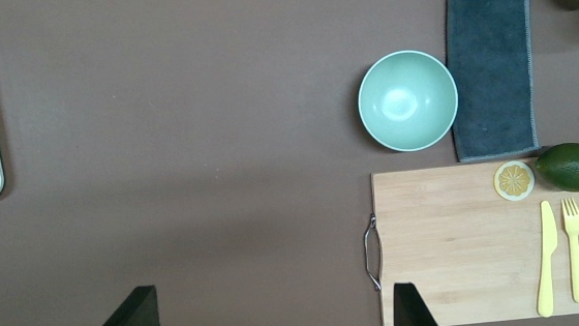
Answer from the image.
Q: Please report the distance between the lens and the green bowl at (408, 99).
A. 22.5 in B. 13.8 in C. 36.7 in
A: A
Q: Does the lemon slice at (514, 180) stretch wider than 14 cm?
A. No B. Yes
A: A
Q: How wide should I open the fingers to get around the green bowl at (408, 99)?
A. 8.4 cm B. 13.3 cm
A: B
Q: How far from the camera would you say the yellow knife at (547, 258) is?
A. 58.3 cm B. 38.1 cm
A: A
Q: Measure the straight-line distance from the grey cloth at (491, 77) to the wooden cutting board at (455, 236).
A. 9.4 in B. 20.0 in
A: A
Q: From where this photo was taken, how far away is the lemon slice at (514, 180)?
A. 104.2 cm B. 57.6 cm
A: B
